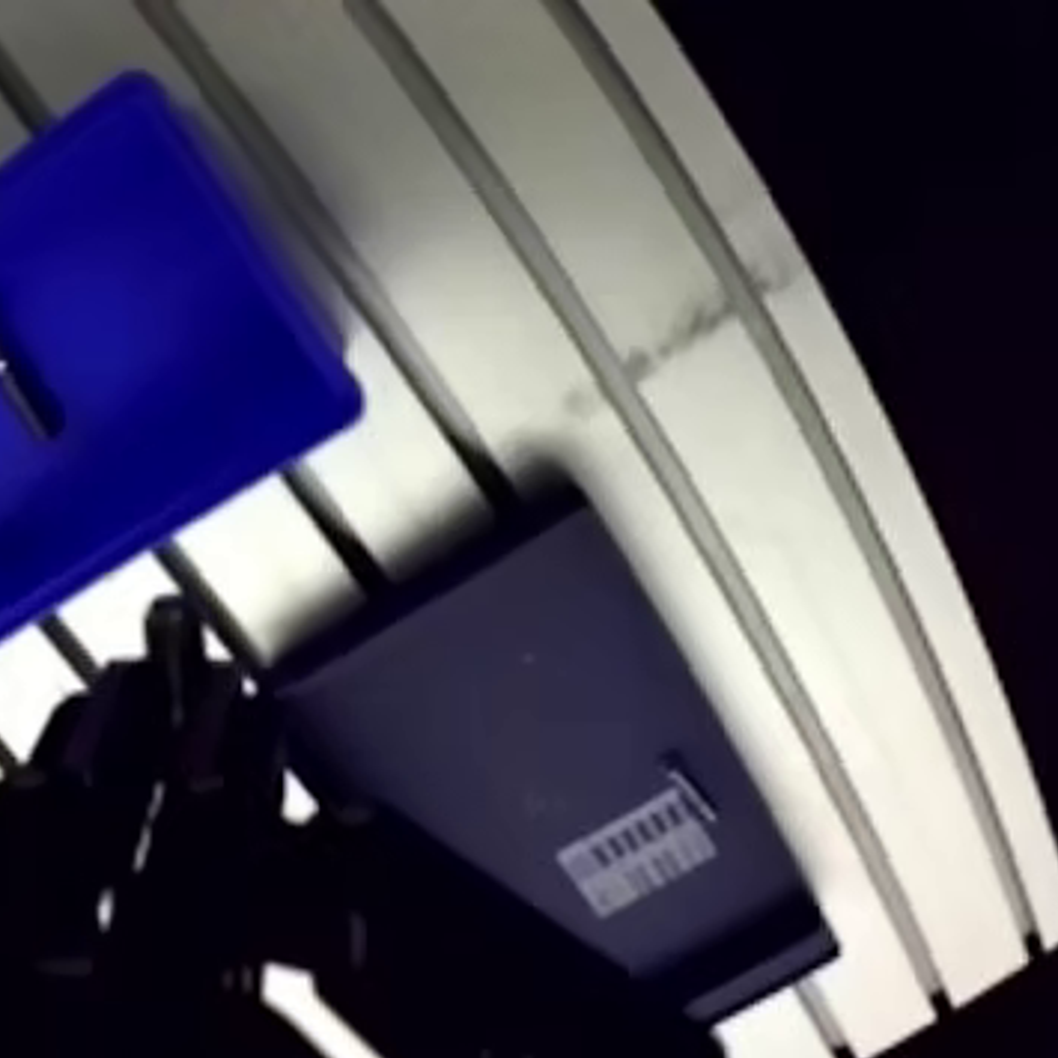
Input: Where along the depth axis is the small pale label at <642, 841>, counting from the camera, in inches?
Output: Approx. 15.8 inches.
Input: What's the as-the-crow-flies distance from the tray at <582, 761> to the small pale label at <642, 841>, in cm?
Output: Approx. 4.3 centimetres.
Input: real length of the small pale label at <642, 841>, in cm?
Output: Approx. 5.1 centimetres.
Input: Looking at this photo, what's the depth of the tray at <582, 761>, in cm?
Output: Approx. 38.8 centimetres.
